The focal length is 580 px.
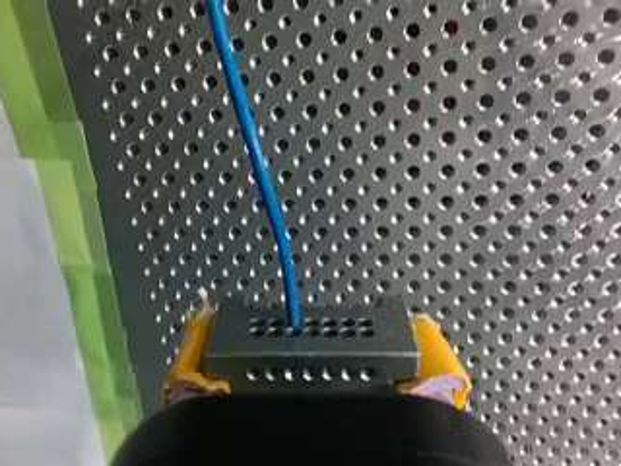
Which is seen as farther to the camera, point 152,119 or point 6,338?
point 6,338

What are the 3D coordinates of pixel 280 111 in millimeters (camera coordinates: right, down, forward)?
(-19, -75, 361)

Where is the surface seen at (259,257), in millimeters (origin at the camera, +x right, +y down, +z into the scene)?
(-36, 17, 405)

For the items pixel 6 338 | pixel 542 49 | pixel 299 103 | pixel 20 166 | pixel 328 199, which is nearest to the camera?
pixel 542 49

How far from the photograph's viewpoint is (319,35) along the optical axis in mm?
334

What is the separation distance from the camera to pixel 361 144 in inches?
14.08

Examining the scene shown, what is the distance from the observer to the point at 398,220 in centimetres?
37.7

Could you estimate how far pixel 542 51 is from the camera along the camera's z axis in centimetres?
31.9

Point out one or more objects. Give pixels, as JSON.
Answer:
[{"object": "grey perforated connector", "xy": [311, 336]}, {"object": "blue cable", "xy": [253, 154]}]

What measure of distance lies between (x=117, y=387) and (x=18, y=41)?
275 mm

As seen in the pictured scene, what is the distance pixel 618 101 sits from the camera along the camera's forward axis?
0.324 metres

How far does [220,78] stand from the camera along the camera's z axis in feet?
1.161

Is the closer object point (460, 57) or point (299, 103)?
point (460, 57)

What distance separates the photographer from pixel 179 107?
14.41 inches

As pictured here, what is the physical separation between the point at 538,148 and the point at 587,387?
0.587ft

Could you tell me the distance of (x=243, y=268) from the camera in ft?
1.348

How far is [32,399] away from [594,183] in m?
0.481

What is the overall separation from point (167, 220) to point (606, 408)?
0.334 meters
